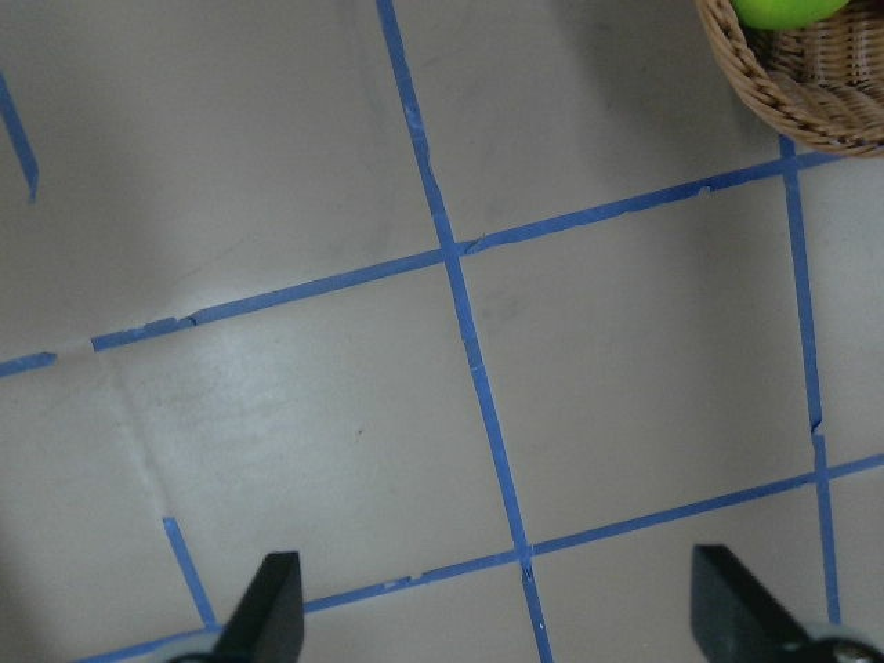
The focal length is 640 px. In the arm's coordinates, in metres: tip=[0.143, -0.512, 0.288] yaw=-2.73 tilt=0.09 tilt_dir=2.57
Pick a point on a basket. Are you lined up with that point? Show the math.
Basket: pixel (811, 82)
Where the gripper would land: (442, 338)
Error right in the image ~ 0.237 m
Error up in the image ~ 0.163 m
Image right, in the arm's axes = (cos(yaw), sin(yaw)) = (cos(-2.73), sin(-2.73)) = (-0.916, -0.400)
Image up, in the arm's axes = (-sin(yaw), cos(yaw)) = (0.400, -0.916)
Move = error right * image right + error up * image up = 0.237 * (-0.916, -0.400) + 0.163 * (0.400, -0.916) = (-0.152, -0.244) m
New position = tip + move = (0.143, -0.512) + (-0.152, -0.244) = (-0.009, -0.756) m
Length of the move = sqrt((-0.152)**2 + (-0.244)**2) = 0.287 m
Lined up (within 0.02 m)? 0.287 >= 0.02, so no
